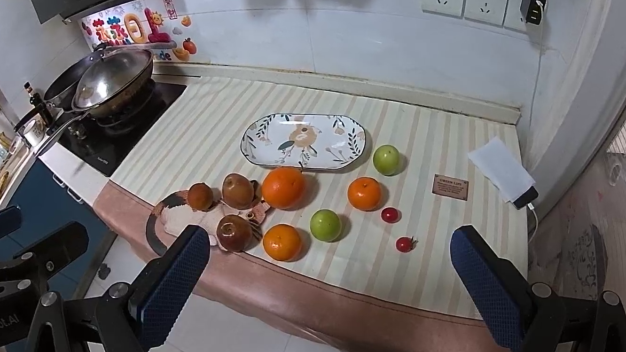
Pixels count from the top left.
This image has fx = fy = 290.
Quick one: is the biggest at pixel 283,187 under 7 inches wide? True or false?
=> True
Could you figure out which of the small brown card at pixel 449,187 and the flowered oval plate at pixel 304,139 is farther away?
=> The flowered oval plate
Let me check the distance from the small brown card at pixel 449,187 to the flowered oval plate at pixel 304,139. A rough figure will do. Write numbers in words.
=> Thirteen inches
